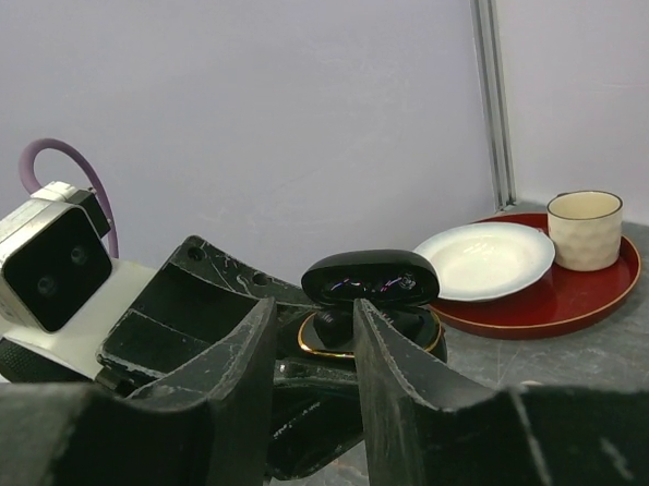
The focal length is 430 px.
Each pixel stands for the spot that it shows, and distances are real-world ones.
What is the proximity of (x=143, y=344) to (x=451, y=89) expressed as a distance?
29.35 inches

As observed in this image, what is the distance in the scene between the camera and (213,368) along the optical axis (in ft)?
0.285

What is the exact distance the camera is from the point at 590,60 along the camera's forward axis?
64.3 cm

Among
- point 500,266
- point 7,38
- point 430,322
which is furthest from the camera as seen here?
point 500,266

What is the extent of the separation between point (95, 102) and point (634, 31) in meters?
0.713

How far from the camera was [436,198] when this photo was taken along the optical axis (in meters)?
0.820

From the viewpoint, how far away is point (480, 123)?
0.822 metres

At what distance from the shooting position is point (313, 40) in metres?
0.629

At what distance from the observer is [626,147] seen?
25.70 inches

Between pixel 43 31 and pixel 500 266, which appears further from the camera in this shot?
pixel 500 266

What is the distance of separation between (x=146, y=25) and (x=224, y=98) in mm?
125

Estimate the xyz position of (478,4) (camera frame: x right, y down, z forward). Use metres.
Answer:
(0.263, -0.408, 0.732)

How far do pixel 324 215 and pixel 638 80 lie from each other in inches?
19.37

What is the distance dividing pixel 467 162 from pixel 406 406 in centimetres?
83.2

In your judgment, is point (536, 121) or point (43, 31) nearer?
point (43, 31)

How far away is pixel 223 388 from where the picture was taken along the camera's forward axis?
0.247 ft

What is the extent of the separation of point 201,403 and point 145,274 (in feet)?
0.518

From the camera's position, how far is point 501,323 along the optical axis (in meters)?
0.539

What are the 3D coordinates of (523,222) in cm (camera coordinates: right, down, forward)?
(33.3, -3.4, 71.6)

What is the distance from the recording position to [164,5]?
1.734 ft

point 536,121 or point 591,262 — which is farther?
point 536,121

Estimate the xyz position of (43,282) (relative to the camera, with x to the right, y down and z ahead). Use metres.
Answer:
(-0.108, 0.015, 0.161)

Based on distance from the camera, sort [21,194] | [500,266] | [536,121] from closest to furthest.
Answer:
[21,194], [500,266], [536,121]
